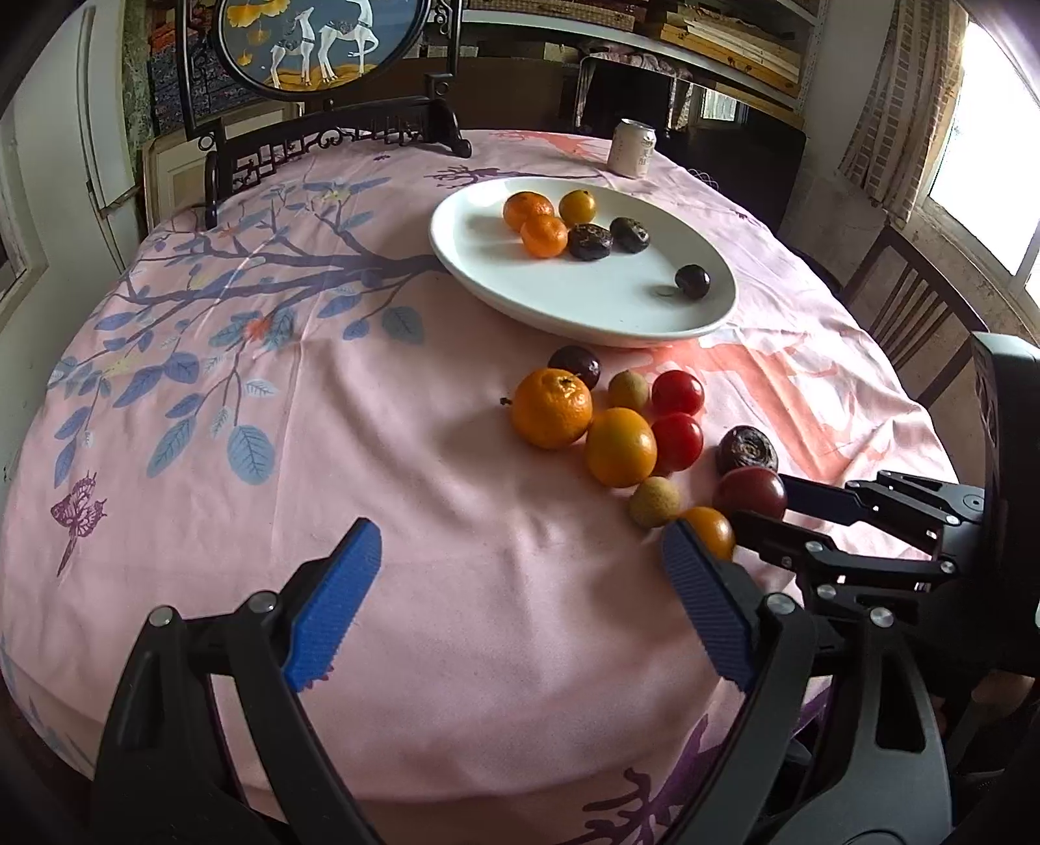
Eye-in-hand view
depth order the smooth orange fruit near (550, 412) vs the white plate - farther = the white plate
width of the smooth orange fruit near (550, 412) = 38 mm
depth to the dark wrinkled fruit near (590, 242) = 303 mm
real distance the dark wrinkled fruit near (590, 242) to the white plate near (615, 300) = 60 mm
